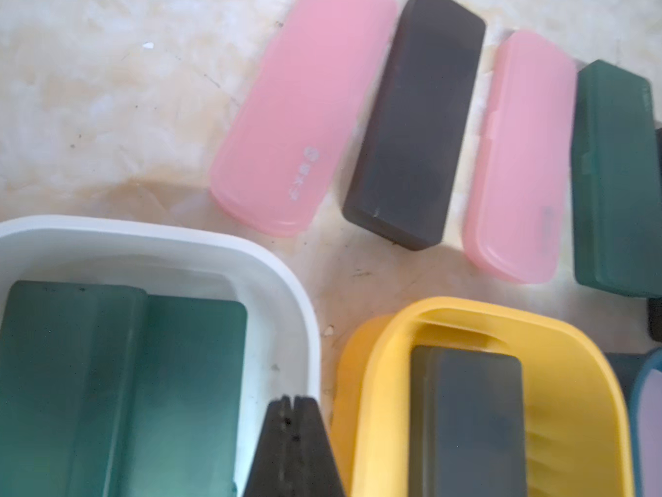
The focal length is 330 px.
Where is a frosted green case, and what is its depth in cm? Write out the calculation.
Location: (619, 226)
Opposite edges: (612, 65), (623, 295)
Size in pixels = √((623 − 612)² + (295 − 65)²) = 230 px
Real size ≈ 19.3 cm
Distance from the camera = focal length × real size / size in pixels = 330 × 19.3 / 230 = 27.7 cm
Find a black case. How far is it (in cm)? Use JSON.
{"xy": [407, 162], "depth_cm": 22.8}
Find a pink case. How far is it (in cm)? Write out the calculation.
Location: (276, 161)
Opposite edges: (259, 75), (356, 121)
Size in pixels = √((356 − 259)² + (121 − 75)²) = 107 px
Real size ≈ 7.3 cm
Distance from the camera = focal length × real size / size in pixels = 330 × 7.3 / 107 = 22.5 cm
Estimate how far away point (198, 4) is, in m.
0.24
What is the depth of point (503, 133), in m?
0.27
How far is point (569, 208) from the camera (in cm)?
28.8
